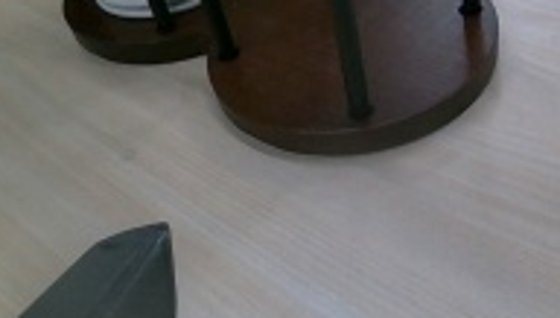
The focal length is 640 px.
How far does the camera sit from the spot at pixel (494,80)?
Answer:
21.9 cm.
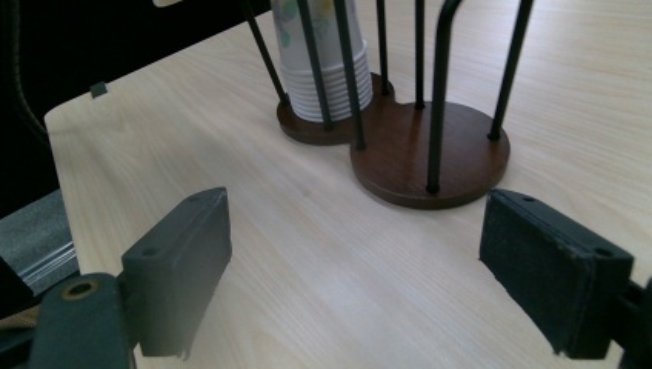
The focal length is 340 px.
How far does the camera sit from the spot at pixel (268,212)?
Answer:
23.1 cm.
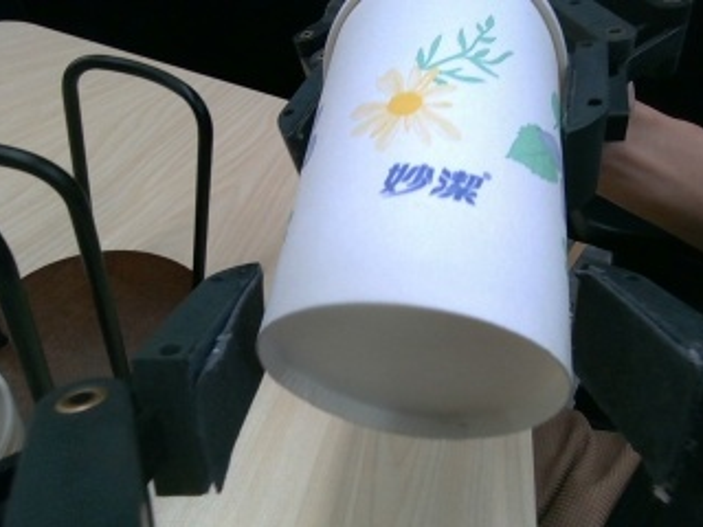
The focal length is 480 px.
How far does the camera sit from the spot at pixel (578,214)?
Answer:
37.1 cm.
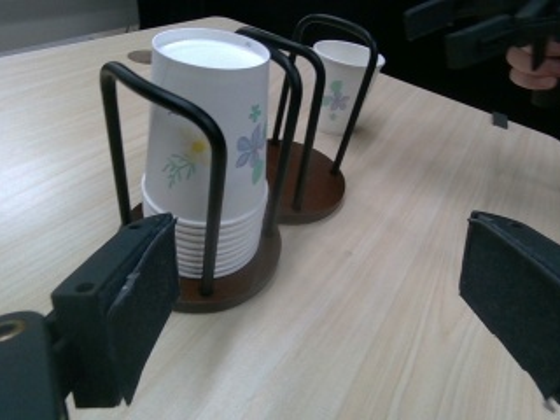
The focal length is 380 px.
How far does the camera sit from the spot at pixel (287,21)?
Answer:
112.1 cm.
